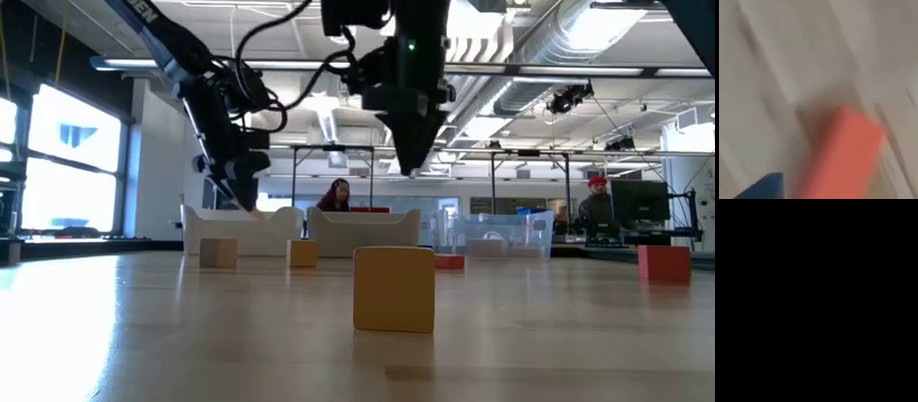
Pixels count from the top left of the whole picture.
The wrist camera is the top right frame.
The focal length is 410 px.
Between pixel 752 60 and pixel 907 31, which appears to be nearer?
pixel 752 60

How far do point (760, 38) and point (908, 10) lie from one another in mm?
93

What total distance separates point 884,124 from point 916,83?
0.034 meters

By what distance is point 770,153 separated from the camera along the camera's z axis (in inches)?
8.78

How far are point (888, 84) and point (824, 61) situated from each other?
0.043m

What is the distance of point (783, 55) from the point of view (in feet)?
0.728

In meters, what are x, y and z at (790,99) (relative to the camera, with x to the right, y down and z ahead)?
(-0.015, 0.000, 0.225)

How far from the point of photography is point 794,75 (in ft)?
0.739

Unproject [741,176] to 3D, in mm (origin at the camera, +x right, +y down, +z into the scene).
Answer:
(-41, 41, 218)

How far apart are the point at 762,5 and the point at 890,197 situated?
0.138 m

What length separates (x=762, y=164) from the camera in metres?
0.221

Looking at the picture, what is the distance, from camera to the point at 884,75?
246 millimetres

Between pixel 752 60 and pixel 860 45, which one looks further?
pixel 860 45

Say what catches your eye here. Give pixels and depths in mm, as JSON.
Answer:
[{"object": "red block", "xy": [838, 165], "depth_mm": 218}]

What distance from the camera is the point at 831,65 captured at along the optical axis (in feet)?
0.765

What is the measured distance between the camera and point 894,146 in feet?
0.829

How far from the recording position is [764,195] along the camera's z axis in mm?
88
